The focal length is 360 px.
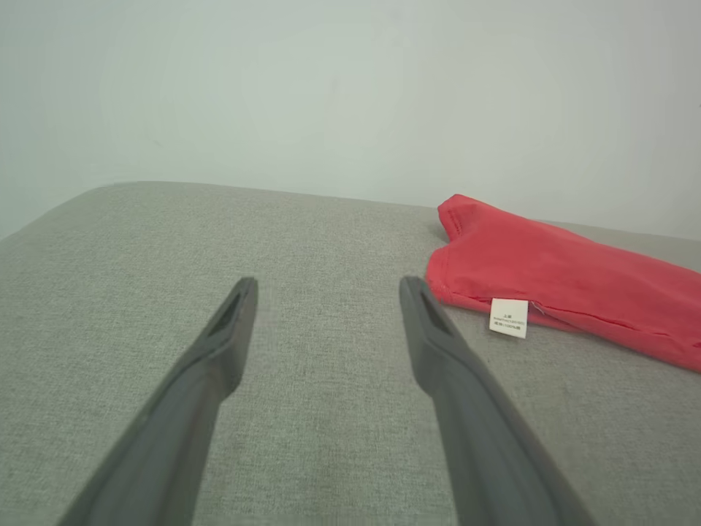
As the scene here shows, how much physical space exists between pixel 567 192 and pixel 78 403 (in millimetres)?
792

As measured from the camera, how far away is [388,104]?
0.61 meters

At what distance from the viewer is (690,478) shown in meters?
0.20

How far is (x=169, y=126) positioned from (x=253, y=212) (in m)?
0.34

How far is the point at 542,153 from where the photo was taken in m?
0.66

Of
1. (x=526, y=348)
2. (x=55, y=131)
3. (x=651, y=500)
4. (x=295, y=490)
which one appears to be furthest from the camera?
(x=55, y=131)

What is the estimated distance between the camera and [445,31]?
0.56m

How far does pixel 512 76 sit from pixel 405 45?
18.3 cm

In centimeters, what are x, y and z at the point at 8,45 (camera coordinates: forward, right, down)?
(52.3, -56.4, -36.3)

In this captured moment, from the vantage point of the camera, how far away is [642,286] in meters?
0.29

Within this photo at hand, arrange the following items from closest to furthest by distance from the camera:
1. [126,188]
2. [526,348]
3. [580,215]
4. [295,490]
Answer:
[295,490] → [526,348] → [126,188] → [580,215]

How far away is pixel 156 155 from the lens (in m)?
0.62

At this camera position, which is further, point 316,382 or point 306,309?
point 306,309

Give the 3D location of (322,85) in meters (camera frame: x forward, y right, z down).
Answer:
(0.588, -0.047, -0.292)

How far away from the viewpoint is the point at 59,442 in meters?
0.17

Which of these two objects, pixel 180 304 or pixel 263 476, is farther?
pixel 180 304

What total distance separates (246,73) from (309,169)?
0.19 metres

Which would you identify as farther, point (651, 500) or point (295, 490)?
point (651, 500)

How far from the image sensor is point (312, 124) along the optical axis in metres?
0.61

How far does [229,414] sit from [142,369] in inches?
2.56

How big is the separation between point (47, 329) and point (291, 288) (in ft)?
0.57

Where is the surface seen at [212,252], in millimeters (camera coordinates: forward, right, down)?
(313, -126, -10)

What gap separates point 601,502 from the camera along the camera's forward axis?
18.6 cm
